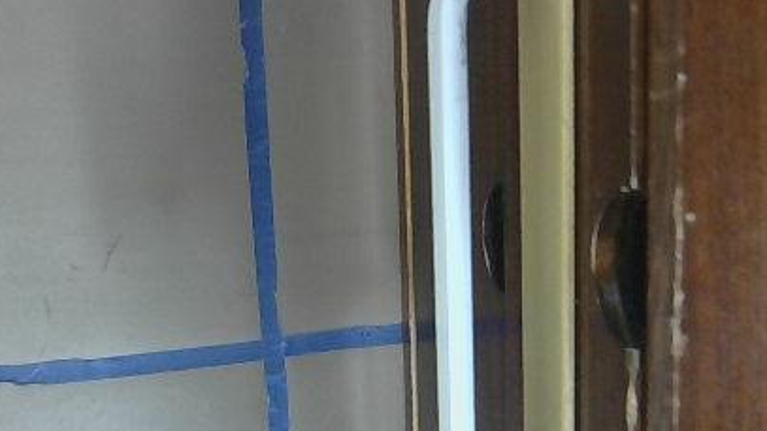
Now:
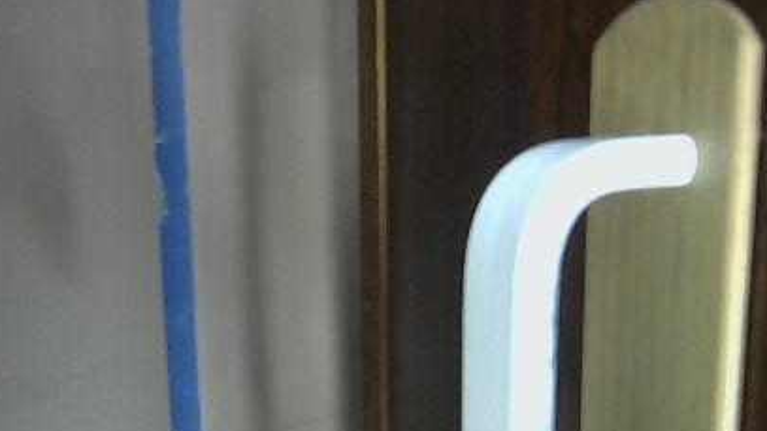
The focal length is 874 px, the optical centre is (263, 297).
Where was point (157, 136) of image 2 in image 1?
[241, 23]
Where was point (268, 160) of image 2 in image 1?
[322, 40]
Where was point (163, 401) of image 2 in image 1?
[246, 209]
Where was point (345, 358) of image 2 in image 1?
[384, 188]
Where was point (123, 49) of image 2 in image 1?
out of view
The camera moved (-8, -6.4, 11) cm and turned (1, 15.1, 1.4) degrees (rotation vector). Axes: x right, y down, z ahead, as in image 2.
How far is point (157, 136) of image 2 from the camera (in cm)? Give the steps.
In image 1: (241, 23)
Lens distortion: small
Without the rotation = (241, 23) rotated by (-1, -15.1, -1.4) degrees = (-3, 32)
Parallax in x = -3 - 157 = -160 px
Pixels from centre = -3 - 263 = -266 px
Depth = (focal length · move right - pixels from centre · move ahead) / parallax = (874 · (-8) - (-266) · 11) / (-160) = (-6992 - (-2926)) / (-160) = -4066 / (-160) = 25.4 cm
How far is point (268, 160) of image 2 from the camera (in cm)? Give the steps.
In image 1: (322, 40)
Lens distortion: small
Without the rotation = (322, 40) rotated by (-1, -15.1, -1.4) degrees = (83, 54)
Parallax in x = 83 - 268 = -185 px
Pixels from centre = 83 - 263 = -180 px
Depth = (focal length · move right - pixels from centre · move ahead) / parallax = (874 · (-8) - (-180) · 11) / (-185) = (-6992 - (-1980)) / (-185) = -5012 / (-185) = 27.1 cm
